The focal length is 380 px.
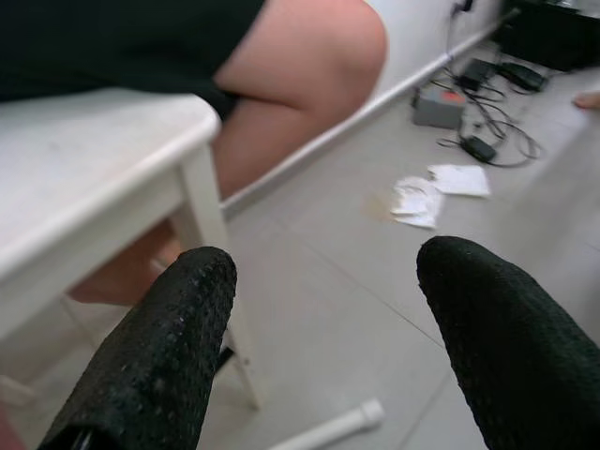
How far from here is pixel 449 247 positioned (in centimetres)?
9.5

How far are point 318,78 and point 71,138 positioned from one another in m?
0.216

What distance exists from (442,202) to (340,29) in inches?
39.94

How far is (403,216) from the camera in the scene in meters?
1.216

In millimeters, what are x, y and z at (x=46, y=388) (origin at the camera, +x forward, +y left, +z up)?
(893, 604, -386)

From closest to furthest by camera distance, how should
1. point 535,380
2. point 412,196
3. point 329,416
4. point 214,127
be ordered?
point 535,380 → point 214,127 → point 329,416 → point 412,196

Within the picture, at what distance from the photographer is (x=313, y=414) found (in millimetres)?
841

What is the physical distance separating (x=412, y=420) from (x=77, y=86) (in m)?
0.863

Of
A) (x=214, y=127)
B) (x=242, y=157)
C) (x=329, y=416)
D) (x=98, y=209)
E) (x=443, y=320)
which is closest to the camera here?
(x=443, y=320)

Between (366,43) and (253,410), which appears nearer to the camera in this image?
(366,43)

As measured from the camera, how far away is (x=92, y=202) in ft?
0.778

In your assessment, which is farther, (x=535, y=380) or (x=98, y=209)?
(x=98, y=209)

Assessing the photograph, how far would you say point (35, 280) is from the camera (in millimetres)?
230

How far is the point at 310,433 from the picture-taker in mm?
791

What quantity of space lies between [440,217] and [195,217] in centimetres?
101.7

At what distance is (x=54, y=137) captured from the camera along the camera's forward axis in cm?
27.7

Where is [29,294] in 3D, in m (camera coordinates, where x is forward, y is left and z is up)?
(0.235, 0.169, -0.043)

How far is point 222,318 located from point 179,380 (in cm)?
2.6

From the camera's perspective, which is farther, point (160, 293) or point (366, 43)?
point (366, 43)

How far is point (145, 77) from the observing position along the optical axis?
0.973 feet

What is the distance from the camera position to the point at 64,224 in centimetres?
22.6

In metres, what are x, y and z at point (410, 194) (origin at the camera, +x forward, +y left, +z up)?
(1.274, -0.361, 0.102)

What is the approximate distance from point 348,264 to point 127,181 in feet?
2.931
